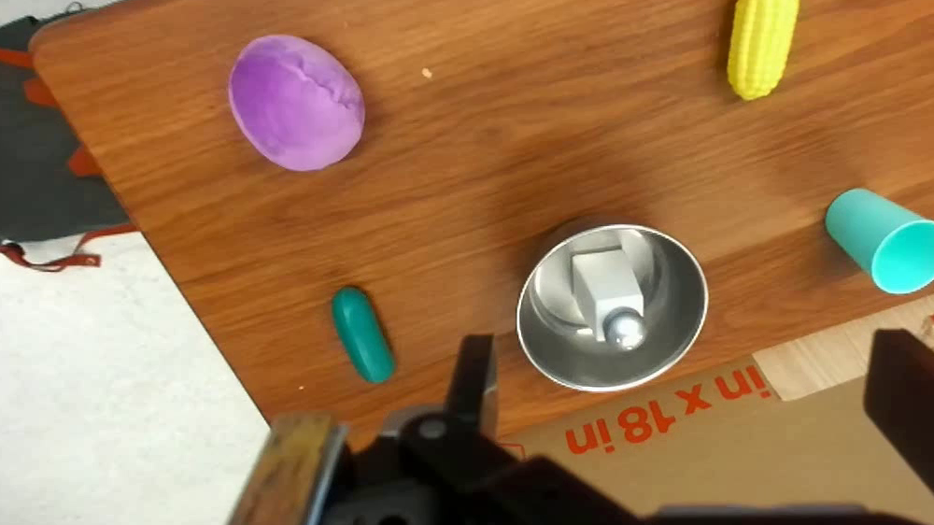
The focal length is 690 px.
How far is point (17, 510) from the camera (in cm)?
136.3
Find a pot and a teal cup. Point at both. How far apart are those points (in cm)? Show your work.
Pot: pixel (661, 354), depth: about 46.4 cm
Teal cup: pixel (884, 238), depth: about 40.6 cm
Gap in the image plane: about 14.5 cm
Depth gap = 46.4 - 40.6 = 5.8 cm
Total distance = sqrt(gap in the image plane^2 + depth gap^2) = sqrt(14.5^2 + 5.8^2) = 15.6 cm
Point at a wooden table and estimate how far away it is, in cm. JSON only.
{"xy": [526, 88], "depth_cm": 39.6}
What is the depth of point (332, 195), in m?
0.407
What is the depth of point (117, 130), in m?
0.372
